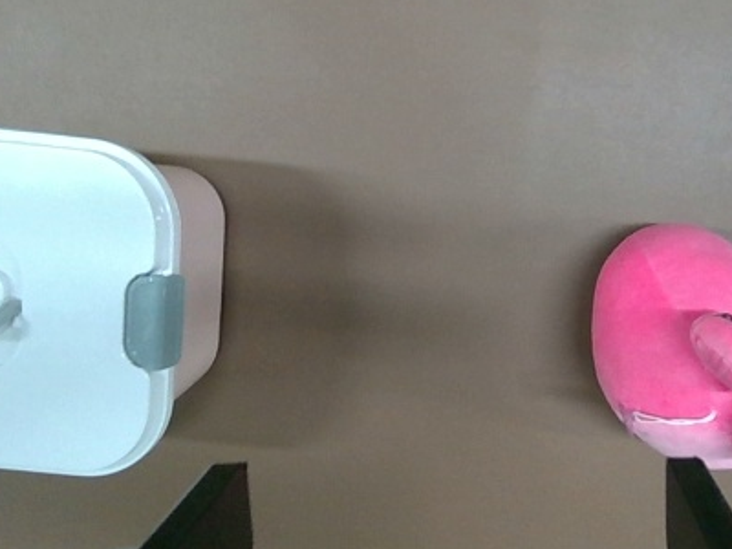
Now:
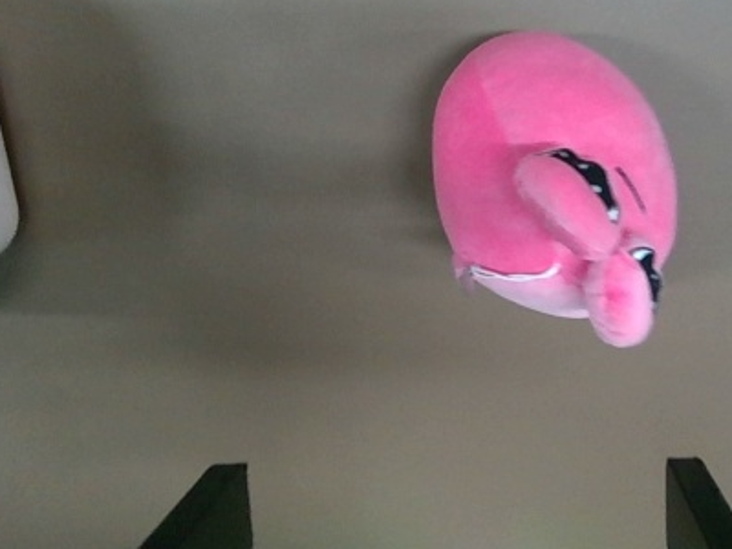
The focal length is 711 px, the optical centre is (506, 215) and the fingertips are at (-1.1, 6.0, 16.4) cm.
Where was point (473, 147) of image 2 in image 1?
[640, 310]
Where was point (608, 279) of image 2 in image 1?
out of view
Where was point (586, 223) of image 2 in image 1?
out of view
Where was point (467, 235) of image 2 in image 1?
[630, 385]
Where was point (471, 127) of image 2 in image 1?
[638, 294]
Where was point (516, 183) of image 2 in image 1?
[693, 337]
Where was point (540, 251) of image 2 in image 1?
[700, 399]
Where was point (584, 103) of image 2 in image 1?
out of view
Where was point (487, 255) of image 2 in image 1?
[649, 402]
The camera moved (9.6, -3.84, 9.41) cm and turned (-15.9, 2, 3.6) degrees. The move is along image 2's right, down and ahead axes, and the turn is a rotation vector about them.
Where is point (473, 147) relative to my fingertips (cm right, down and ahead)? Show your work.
In image 1: (640, 310)
Lens distortion: small
Corrected for the turn = (640, 310) rotated by (15.9, -2, -3.6) degrees = (614, 104)
Parallax in x = 614 − 473 = 141 px
Pixels from centre = 614 − 506 = 108 px
Depth = (focal length × move right − pixels from centre × move ahead) ÷ parallax = (711 × 9.6 − 108 × 9.41) ÷ 141 = (6825.6 − 1016.28) ÷ 141 = 5809.32 ÷ 141 = 41.2 cm
Right of the camera = (x − centre x) × depth ÷ focal length = (473 − 506) × 41.2 ÷ 711 = -1.9 cm
Down from the camera = (y − centre y) × depth ÷ focal length = (147 − 215) × 41.2 ÷ 711 = -3.9 cm
Offset = (right, down, depth) − fingertips = (-1.9, -3.9, 41.2) − (-1.1, 6.0, 16.4) = (-0.8, -9.9, 24.8) cm
Between the fingers? no
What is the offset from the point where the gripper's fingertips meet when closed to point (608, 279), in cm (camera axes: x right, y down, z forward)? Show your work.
In image 1: out of view, so can't triangulate
Depth by eye ≈ 35.5 cm
Right of the camera = (x − centre x) × depth ÷ focal length = (608 − 506) × 35.5 ÷ 711 = 5.1 cm
Down from the camera = (y − centre y) × depth ÷ focal length = (279 − 215) × 35.5 ÷ 711 = 3.2 cm
Offset = (right, down, depth) − fingertips = (5.1, 3.2, 35.5) − (-1.1, 6.0, 16.4) = (6.2, -2.8, 19.1) cm
Between the fingers? no
